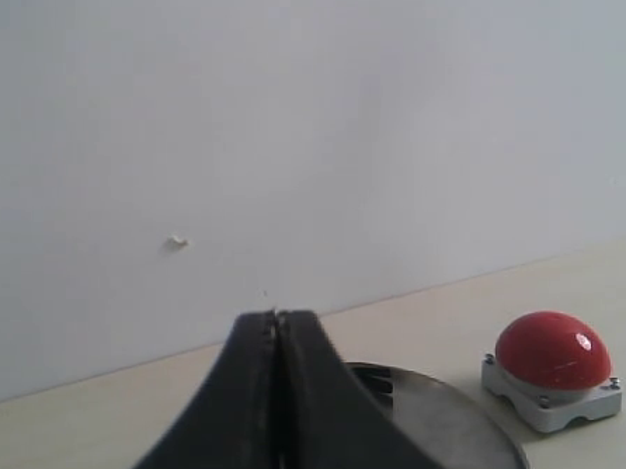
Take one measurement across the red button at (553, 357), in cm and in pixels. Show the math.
Actual span ≈ 6.5 cm
Edge pixels: (553, 312), (553, 388)
Apparent span = 388 - 312 = 76 px
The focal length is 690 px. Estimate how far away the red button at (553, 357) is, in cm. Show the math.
Distance = focal length · actual span / apparent span = 690 · 6.5 / 76 = 59.0 cm
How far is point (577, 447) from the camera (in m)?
0.542
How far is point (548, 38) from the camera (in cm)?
74.9
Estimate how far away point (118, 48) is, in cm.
60.3
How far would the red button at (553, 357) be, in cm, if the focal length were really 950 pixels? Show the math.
Distance = focal length · actual span / apparent span = 950 · 6.5 / 76 = 81.2 cm
